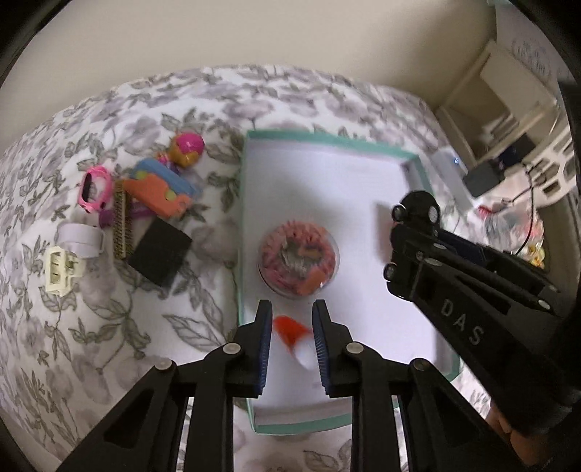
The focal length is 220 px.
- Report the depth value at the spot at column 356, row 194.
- Roughly 246 mm from the viewpoint.
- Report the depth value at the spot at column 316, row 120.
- Roughly 278 mm from the viewpoint.
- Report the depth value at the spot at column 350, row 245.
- Roughly 225 mm from the viewpoint.
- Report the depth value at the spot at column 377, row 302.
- Roughly 212 mm from the viewpoint.
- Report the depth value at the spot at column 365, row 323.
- Roughly 204 mm from the viewpoint.
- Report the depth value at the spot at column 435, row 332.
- Roughly 213 mm from the viewpoint.
